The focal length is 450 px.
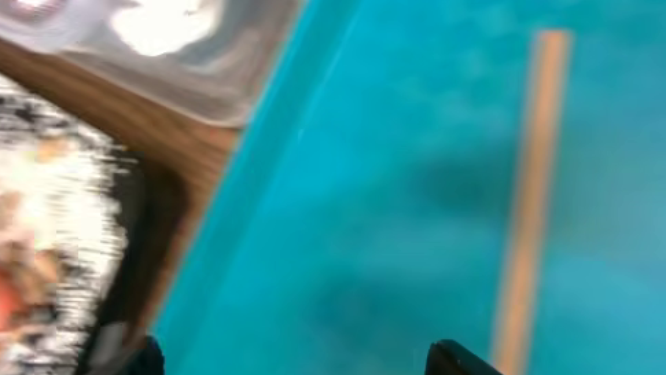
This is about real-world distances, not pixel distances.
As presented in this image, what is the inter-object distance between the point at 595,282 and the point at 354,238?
0.085 meters

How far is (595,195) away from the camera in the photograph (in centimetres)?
16.0

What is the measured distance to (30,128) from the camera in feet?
0.837

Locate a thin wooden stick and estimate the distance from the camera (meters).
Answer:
(526, 201), 0.166 meters

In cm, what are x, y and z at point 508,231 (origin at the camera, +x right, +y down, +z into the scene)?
(6.3, 1.6, 16.7)

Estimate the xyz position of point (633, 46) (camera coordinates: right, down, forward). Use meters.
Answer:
(0.102, -0.048, 0.161)

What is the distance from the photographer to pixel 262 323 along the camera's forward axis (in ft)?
0.639

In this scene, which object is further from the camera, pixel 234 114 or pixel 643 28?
pixel 234 114

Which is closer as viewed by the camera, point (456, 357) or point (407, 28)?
point (456, 357)

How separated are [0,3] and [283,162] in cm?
20.0

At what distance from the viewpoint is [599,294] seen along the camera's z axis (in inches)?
6.17

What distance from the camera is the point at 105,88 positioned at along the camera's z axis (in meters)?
0.244

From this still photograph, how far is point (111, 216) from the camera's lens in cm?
22.9

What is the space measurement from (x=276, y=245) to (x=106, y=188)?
0.107 meters

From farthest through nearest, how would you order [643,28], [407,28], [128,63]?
[128,63], [407,28], [643,28]

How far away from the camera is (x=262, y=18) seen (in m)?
0.202

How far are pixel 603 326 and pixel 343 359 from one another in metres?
0.093

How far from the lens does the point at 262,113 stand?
190 millimetres
